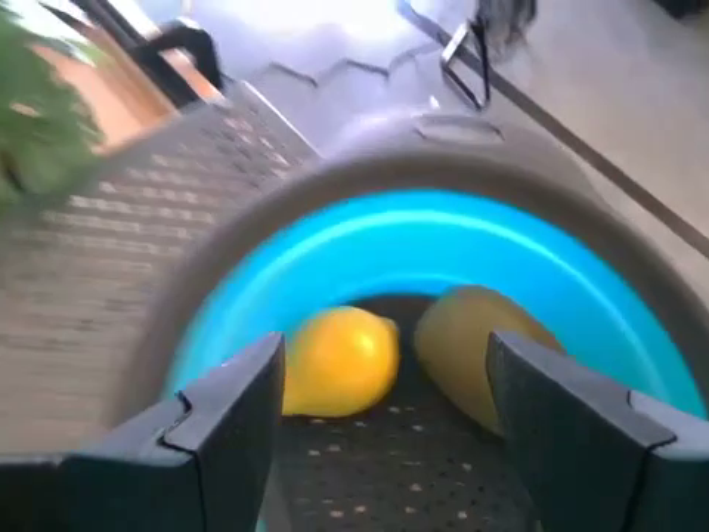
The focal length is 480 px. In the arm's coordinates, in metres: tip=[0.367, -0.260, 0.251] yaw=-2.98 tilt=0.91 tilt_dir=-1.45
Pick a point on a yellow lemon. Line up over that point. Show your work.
Yellow lemon: pixel (338, 359)
Where the gripper would land: (362, 443)
Gap right in the image ≈ -0.011 m
Gap up in the image ≈ 0.025 m
Image right, in the arm's axes = (cos(yaw), sin(yaw)) = (cos(-2.98), sin(-2.98)) = (-0.987, -0.161)
Image up, in the arm's axes = (-sin(yaw), cos(yaw)) = (0.161, -0.987)
Move = gap right * image right + gap up * image up = -0.011 * (-0.987, -0.161) + 0.025 * (0.161, -0.987) = (0.015, -0.023) m
Target = tip + move = (0.367, -0.260) + (0.015, -0.023) = (0.382, -0.283) m
Length of the move = sqrt(0.015^2 + (-0.023)^2) = 0.027 m
Lined up before the move (within 0.02 m)? 0.027 >= 0.02, so no
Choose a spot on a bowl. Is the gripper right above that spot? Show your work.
Bowl: pixel (429, 243)
Where the gripper would land: (362, 443)
Gap right in the image ≈ 0.026 m
Gap up in the image ≈ 0.075 m
Image right, in the arm's axes = (cos(yaw), sin(yaw)) = (cos(-2.98), sin(-2.98)) = (-0.987, -0.161)
Image up, in the arm's axes = (-sin(yaw), cos(yaw)) = (0.161, -0.987)
Move = gap right * image right + gap up * image up = 0.026 * (-0.987, -0.161) + 0.075 * (0.161, -0.987) = (-0.014, -0.078) m
Target = tip + move = (0.367, -0.260) + (-0.014, -0.078) = (0.353, -0.338) m
Length of the move = sqrt((-0.014)^2 + (-0.078)^2) = 0.079 m
Lined up (within 0.02 m)? 0.079 >= 0.02, so no
